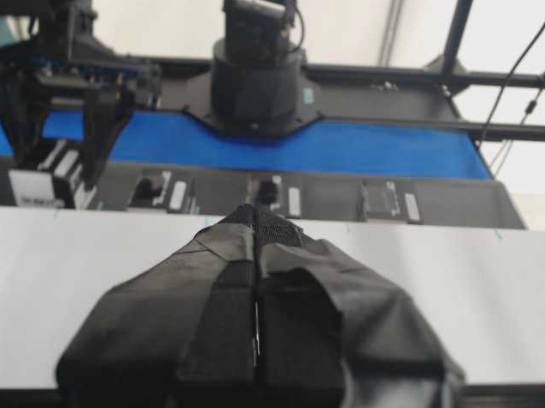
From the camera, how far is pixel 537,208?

2.059 meters.

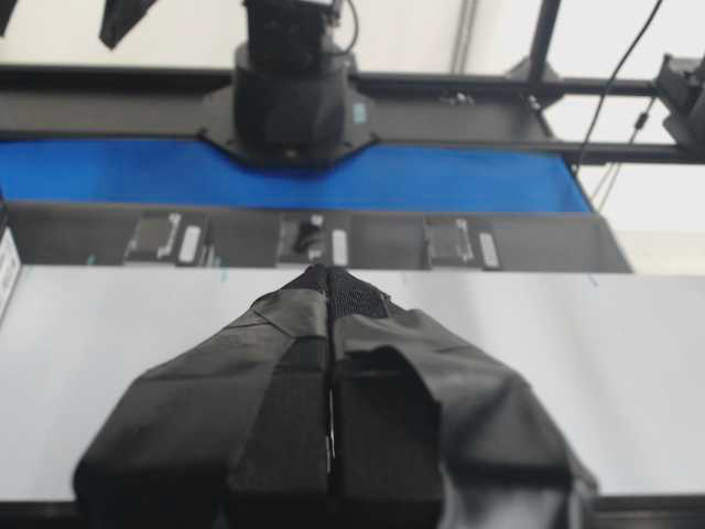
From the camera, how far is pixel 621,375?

0.342 meters.

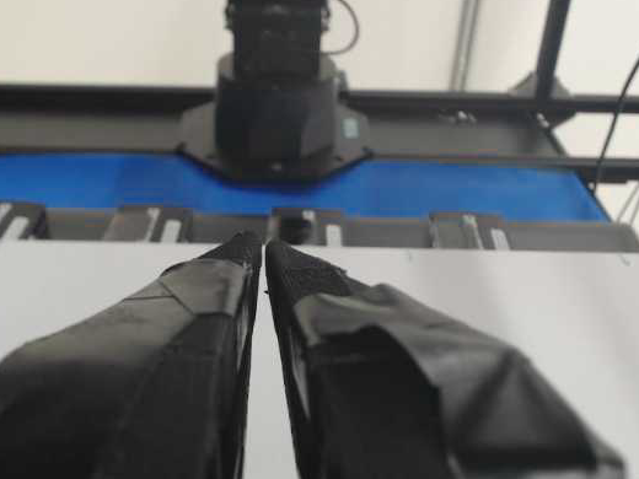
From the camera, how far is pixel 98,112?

0.906 meters.

